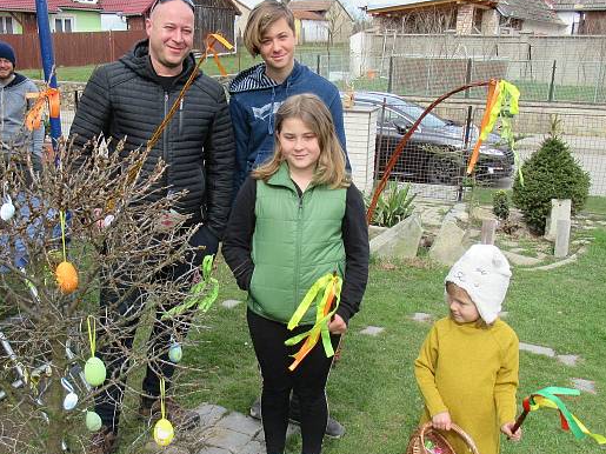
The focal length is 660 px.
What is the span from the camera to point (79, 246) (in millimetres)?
1962

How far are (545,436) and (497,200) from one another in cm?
526

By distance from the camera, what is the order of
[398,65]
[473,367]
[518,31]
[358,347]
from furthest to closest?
1. [518,31]
2. [398,65]
3. [358,347]
4. [473,367]

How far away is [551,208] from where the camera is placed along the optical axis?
783 centimetres

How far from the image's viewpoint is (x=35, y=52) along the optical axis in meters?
24.2

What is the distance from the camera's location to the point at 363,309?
5.30 meters

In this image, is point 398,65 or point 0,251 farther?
point 398,65

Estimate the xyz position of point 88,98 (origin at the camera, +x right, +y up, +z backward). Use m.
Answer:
(-0.90, 0.54, -2.77)

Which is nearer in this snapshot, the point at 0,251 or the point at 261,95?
the point at 0,251

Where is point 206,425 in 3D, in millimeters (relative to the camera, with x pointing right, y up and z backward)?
(-509, -1046, -3415)

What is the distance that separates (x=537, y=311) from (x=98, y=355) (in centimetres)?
414

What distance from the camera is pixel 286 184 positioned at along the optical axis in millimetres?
2662

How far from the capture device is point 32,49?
2452cm

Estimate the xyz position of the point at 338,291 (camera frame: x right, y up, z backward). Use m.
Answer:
(0.13, -0.24, -2.49)

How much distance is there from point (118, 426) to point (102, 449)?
7.0 inches

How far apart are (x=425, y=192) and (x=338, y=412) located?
22.3 ft

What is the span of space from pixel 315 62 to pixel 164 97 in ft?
62.5

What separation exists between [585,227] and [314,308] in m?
6.97

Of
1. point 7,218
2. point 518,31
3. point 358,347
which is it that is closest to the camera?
point 7,218

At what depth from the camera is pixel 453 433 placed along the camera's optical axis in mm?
2524

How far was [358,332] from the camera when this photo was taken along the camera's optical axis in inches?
190

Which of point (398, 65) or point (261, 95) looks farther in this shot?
point (398, 65)

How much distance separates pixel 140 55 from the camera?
2827 mm
